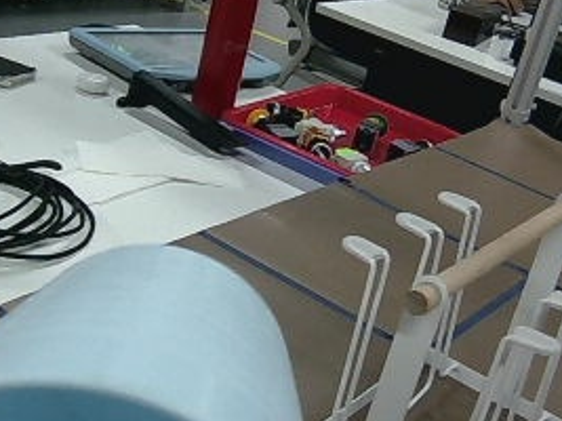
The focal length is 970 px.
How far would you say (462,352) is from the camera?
2.640 ft

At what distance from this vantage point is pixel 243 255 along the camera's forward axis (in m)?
0.868

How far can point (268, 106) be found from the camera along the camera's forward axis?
1.368 meters

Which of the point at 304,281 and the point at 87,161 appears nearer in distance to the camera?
the point at 304,281

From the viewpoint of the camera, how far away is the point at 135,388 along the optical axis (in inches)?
5.31

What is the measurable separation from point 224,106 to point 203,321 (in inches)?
48.37

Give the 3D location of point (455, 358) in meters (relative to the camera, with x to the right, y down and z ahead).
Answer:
(0.141, 0.120, 0.795)

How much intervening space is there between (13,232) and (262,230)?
0.799ft

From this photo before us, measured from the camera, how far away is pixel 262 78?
151.3 centimetres

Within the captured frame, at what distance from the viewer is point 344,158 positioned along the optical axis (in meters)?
1.289

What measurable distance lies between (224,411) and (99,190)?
3.214ft

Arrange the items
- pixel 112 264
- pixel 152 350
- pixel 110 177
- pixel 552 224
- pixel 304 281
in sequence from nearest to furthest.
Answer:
pixel 152 350
pixel 112 264
pixel 552 224
pixel 304 281
pixel 110 177

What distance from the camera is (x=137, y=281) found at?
0.576 feet

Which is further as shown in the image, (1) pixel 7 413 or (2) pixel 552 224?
(2) pixel 552 224

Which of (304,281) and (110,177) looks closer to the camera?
(304,281)

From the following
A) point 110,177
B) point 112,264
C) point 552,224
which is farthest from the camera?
point 110,177

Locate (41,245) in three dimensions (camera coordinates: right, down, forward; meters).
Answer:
(-0.236, 0.034, 0.951)

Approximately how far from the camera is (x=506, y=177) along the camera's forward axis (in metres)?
1.217

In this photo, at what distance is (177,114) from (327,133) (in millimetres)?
205

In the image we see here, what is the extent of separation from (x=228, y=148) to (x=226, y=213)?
174mm

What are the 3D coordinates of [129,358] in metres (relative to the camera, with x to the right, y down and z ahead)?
(-0.022, 0.022, 0.142)

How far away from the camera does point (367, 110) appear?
1517 millimetres
